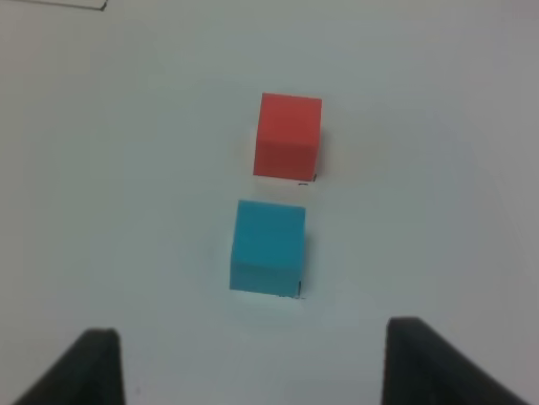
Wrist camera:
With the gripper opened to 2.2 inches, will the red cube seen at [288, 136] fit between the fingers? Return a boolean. true
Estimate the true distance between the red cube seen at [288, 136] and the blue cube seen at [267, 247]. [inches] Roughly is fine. 3 inches
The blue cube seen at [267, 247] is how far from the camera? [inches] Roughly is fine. 14 inches
